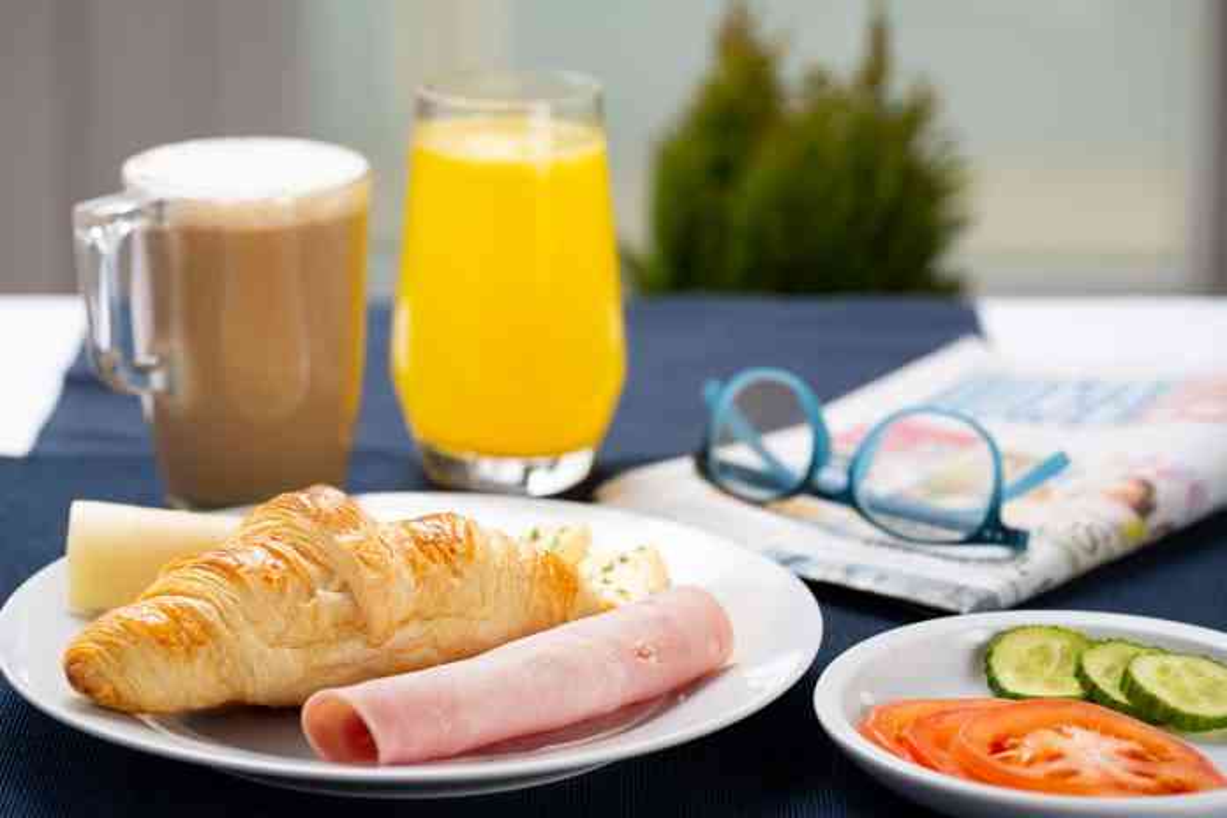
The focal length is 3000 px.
I need to know which of the croissant and the blue eyeglasses is farther from the camera. Answer in JSON. Answer: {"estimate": "blue eyeglasses"}
Please give distance of the glass mug of coffee seen at <233, 311> from the point at <570, 676>. (Unit: mm) Answer in JSON. Answer: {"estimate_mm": 245}
How far is the slice of cheese seen at <131, 549> from me, looking through this camera? (Unit: mm) Answer in JSON. Answer: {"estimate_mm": 820}
Which is the more distant of the slice of ham seen at <524, 683> and the glass mug of coffee? Answer in JSON. Answer: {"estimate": "glass mug of coffee"}
Which is the more distant of the point at <533, 295> and the point at <570, 676>? Answer in JSON. Answer: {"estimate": "point at <533, 295>"}
Please report the distance between the lens and the glass of orange juice seen at <508, 284>. (Unit: mm) Answer in JSON. Answer: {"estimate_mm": 991}
From this vantage point, how far off is the point at <496, 191>? (Unit: mm) Answer in JSON. Answer: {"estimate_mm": 987}
